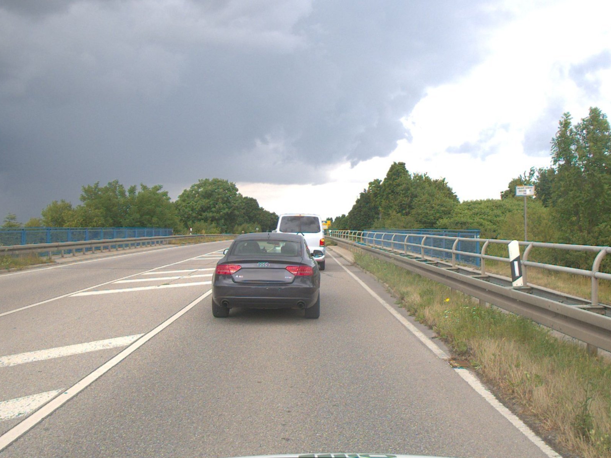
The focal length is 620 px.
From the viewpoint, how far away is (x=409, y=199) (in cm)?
5614

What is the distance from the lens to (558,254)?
1871cm

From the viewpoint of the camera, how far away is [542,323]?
707 cm

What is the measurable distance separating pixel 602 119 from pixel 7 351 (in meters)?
16.6

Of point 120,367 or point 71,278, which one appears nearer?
point 120,367

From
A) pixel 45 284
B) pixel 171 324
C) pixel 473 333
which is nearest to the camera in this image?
pixel 473 333

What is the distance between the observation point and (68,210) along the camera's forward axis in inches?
1975

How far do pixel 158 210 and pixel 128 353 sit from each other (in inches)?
1770

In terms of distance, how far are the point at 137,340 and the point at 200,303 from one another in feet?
13.1

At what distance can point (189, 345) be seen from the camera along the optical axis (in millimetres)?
8043

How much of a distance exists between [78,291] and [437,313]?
8689 mm

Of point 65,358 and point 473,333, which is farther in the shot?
point 473,333

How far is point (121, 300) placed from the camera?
12.7 meters

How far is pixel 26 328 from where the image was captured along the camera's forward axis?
363 inches

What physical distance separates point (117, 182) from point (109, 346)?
47.1 meters

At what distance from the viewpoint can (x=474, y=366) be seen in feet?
22.7

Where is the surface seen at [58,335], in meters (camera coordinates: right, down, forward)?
(-3.46, 1.42, 8.71)

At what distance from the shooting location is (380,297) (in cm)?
1374

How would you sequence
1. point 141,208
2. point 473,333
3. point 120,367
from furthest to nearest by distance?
point 141,208 → point 473,333 → point 120,367

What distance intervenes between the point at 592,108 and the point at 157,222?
1530 inches

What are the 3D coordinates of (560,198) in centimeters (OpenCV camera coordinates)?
(741, -84, 1780)

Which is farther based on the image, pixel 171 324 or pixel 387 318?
pixel 387 318

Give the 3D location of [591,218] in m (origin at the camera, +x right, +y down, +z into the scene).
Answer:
(8.52, -0.28, 18.22)
